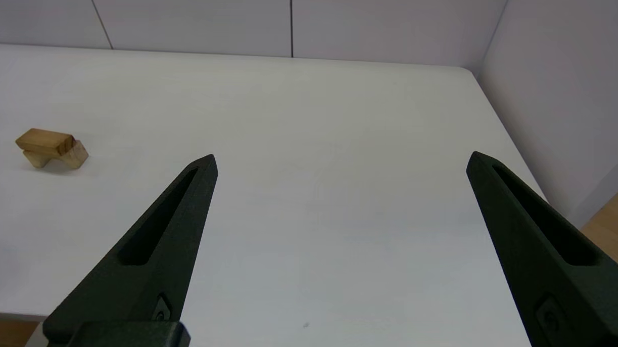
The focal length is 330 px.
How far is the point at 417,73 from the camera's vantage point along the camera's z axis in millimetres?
676

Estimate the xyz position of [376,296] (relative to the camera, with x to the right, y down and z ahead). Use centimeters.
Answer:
(6.6, 12.1, 31.7)

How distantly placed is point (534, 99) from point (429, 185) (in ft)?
0.837

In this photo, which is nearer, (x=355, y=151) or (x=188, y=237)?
(x=188, y=237)

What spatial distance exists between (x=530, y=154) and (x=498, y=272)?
275 millimetres

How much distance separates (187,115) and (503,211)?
53.3 cm

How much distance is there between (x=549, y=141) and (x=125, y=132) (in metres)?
0.644

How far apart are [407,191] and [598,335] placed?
14.43 inches

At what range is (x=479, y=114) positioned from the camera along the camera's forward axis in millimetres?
564

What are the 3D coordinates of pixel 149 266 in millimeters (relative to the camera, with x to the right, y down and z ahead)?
(-37, 22, 76)

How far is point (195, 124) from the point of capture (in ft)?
1.743

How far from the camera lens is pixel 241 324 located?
296mm

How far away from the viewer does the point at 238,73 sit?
0.664 meters

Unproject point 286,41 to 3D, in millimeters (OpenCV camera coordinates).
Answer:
(-47, -279, 692)

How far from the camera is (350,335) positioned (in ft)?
0.950

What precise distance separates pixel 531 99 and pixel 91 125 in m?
0.714

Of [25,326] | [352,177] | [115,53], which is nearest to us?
[25,326]

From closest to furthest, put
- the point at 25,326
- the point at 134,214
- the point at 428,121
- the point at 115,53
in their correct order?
the point at 25,326, the point at 134,214, the point at 428,121, the point at 115,53

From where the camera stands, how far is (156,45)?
2.356 ft

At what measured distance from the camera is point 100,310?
0.065m

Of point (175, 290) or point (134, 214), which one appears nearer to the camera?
point (175, 290)

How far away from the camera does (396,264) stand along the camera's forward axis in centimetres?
34.4
